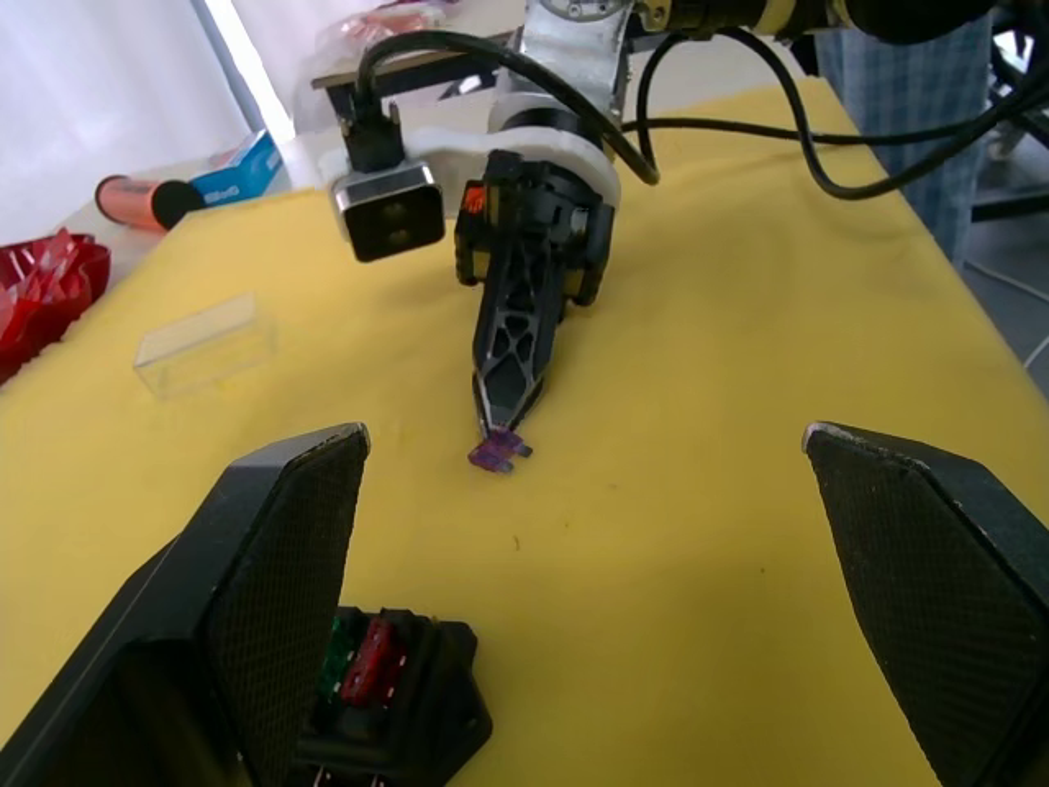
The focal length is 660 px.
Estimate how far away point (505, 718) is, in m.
0.17
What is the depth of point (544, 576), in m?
0.19
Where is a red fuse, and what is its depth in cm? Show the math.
Pixel: (381, 659)
Opposite edges: (360, 705), (394, 630)
Size in pixels = √((394 - 360)² + (705 - 630)²) = 82 px
Actual size ≈ 1.8 cm
Depth = focal length × actual size / size in pixels = 660 × 1.8 / 82 = 14.5 cm
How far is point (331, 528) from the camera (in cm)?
8.7
